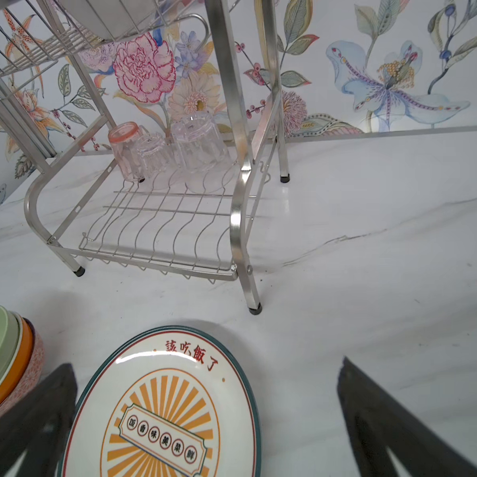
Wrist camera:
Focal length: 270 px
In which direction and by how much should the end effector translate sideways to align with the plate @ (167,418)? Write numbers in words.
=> three centimetres left
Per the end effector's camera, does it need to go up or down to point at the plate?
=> down
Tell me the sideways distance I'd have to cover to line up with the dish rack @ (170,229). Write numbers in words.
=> five centimetres left
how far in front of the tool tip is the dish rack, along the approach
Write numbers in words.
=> thirty-five centimetres
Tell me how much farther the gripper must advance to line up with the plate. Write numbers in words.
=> ten centimetres
